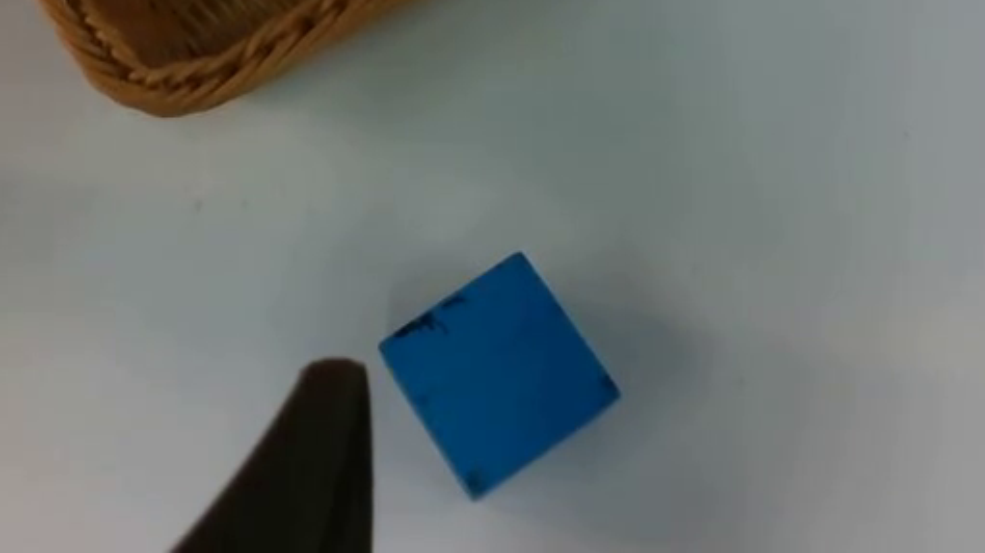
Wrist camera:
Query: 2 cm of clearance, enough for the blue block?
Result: no
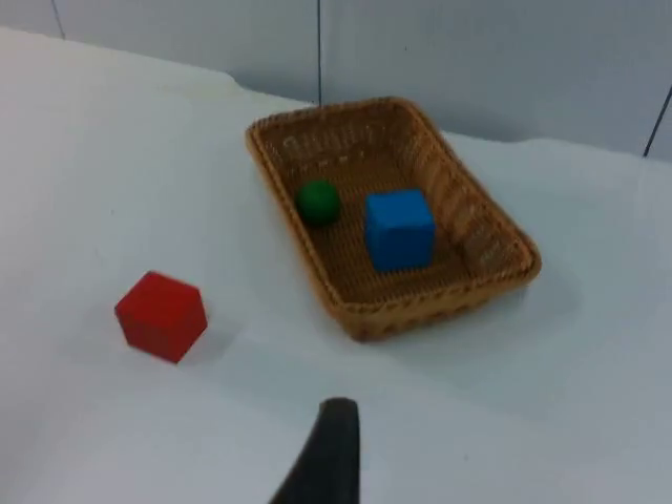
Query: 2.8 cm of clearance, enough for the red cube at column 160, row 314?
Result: no
